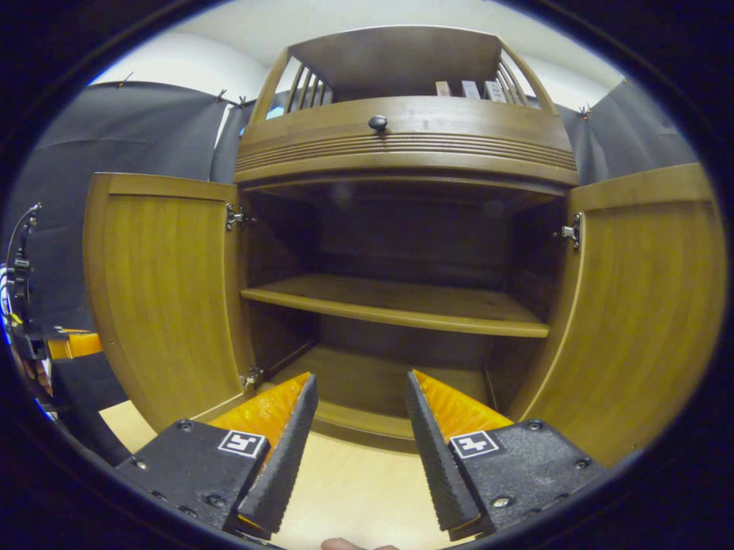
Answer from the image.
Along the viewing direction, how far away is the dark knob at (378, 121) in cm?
26.0 centimeters
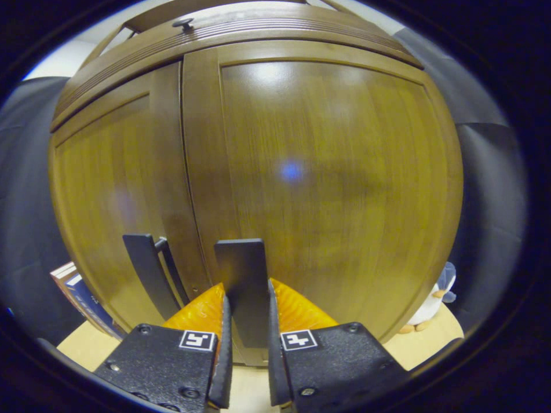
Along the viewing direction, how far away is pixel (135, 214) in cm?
13.7 centimeters
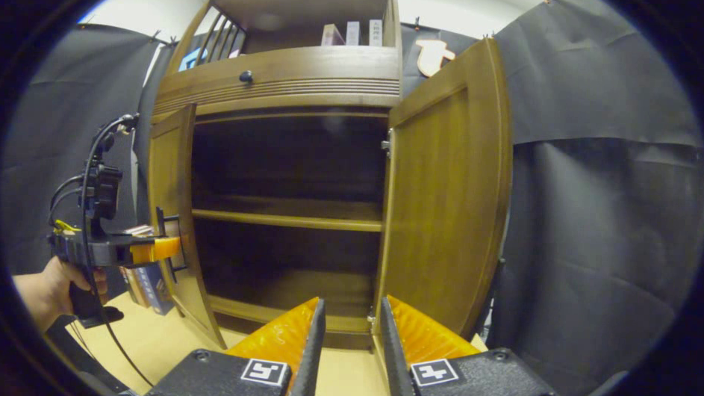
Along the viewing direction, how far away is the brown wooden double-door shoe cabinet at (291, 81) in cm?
36.5 centimeters
